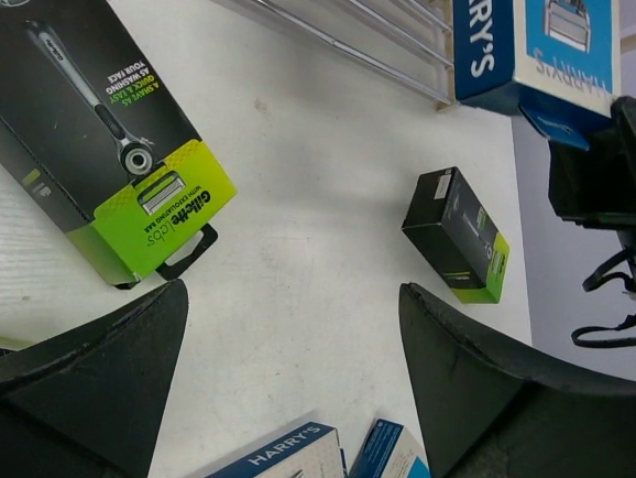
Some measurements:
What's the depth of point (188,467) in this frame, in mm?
Maybe 322 mm.
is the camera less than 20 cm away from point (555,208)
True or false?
False
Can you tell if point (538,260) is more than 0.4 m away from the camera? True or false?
True
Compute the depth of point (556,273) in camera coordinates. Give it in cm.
Close to 84.4 cm.
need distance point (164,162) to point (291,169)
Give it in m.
Approximately 0.168 m.
